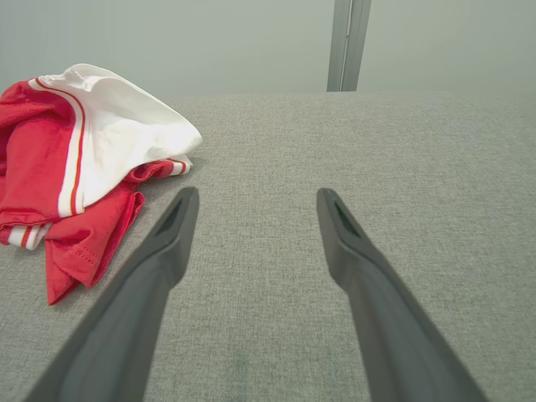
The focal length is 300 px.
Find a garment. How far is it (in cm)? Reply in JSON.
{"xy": [74, 137], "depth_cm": 26.5}
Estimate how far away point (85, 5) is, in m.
0.647
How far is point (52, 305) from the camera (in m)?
0.184
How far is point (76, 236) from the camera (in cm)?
19.8
